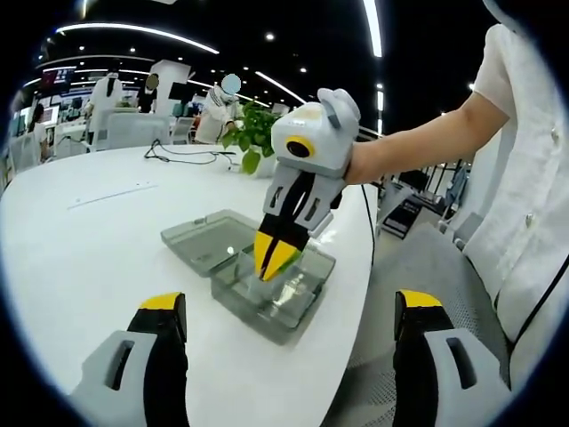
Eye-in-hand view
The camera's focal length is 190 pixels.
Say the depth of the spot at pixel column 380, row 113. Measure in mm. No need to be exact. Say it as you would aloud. Four thousand three hundred eighty-seven millimetres.
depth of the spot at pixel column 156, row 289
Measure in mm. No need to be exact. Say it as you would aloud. One hundred eighty-one millimetres.
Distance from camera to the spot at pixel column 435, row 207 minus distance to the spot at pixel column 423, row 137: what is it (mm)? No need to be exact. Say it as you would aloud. Two thousand one hundred ninety-two millimetres.
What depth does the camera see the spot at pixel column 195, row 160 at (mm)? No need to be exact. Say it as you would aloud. Seven hundred fifty millimetres.
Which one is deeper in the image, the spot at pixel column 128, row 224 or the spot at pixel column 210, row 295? The spot at pixel column 128, row 224.
